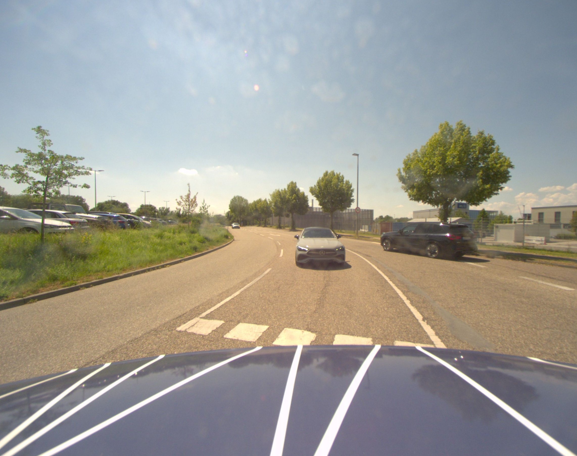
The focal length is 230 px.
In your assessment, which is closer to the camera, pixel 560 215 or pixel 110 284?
pixel 110 284

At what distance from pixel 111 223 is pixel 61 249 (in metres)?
8.29

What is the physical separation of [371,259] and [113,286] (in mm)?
9787

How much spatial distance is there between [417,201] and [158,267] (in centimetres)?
1593

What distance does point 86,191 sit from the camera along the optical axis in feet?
27.1

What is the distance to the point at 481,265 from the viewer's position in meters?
8.95

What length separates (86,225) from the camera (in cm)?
1246

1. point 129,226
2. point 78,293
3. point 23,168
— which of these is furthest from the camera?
point 129,226

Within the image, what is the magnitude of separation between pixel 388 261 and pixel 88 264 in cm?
1107

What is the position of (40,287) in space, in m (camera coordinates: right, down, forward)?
(-5.67, 1.38, 5.59)

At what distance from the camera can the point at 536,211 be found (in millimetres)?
59323

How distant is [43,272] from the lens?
6.38 metres

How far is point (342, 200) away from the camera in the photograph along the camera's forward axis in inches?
1039

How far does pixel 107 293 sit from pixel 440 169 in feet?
48.3

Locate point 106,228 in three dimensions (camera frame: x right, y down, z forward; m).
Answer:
(-11.15, 0.03, 14.81)

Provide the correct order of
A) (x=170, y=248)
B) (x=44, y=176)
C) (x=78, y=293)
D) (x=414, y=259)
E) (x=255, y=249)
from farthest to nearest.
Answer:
(x=255, y=249) → (x=170, y=248) → (x=414, y=259) → (x=44, y=176) → (x=78, y=293)

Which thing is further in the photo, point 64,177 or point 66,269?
point 64,177

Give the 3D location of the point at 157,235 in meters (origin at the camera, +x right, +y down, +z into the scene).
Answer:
(-8.86, 0.49, 16.16)

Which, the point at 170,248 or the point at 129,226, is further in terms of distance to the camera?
the point at 129,226

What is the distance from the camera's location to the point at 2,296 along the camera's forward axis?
4985 mm

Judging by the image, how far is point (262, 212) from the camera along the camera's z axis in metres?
69.6

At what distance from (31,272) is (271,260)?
7421 mm

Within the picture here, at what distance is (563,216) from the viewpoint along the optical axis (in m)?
54.2
